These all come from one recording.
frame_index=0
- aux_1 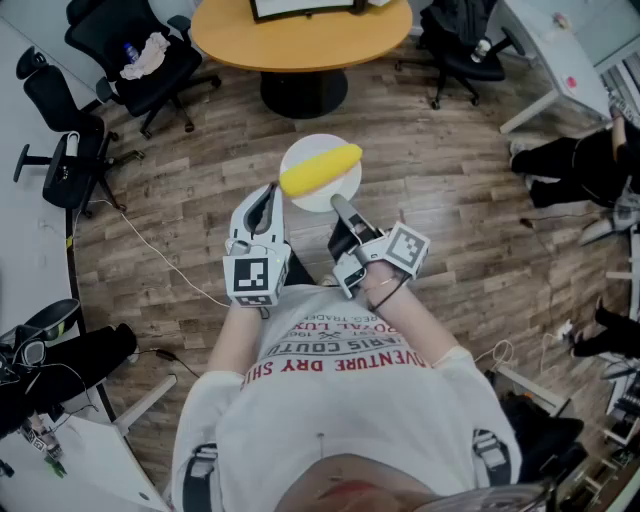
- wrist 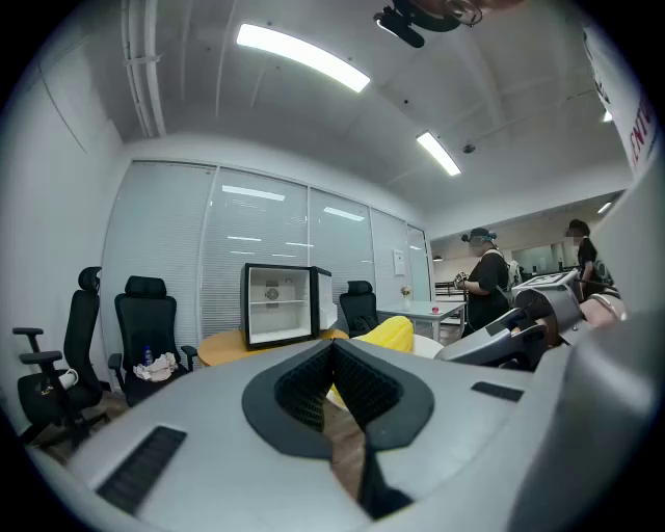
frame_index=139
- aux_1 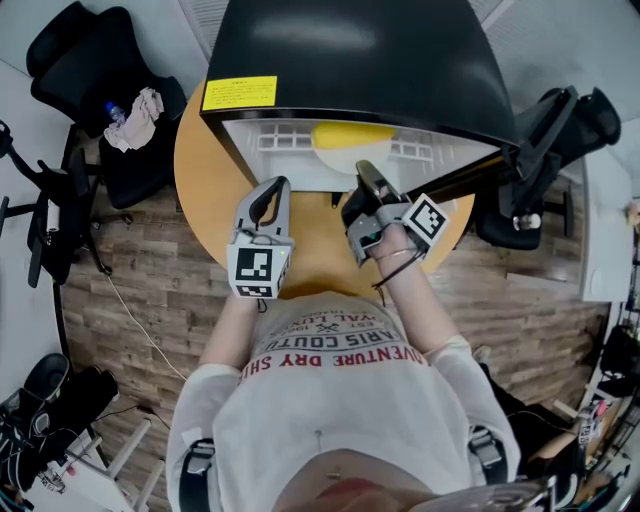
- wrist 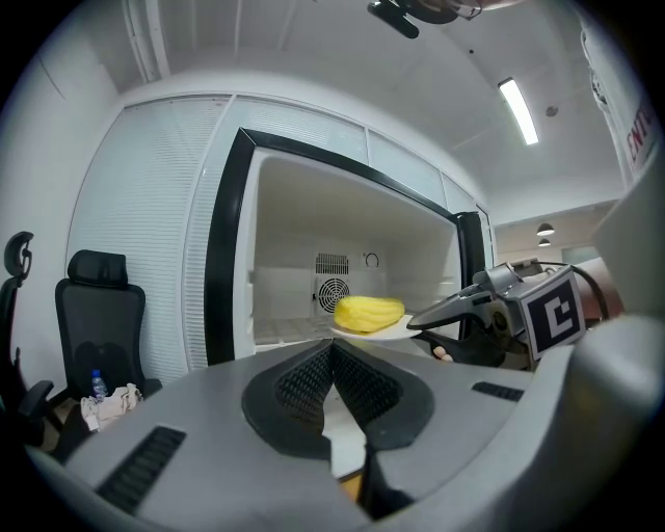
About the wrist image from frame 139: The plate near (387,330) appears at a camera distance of 18 cm.
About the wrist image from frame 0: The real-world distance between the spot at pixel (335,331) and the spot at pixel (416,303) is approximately 150 cm.
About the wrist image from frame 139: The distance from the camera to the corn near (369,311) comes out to 19 cm.
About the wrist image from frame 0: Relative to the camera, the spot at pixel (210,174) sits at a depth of 121 cm.
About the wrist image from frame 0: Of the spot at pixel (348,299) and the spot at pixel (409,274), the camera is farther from the spot at pixel (409,274).
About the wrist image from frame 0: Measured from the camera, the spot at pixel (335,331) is 113 cm away.
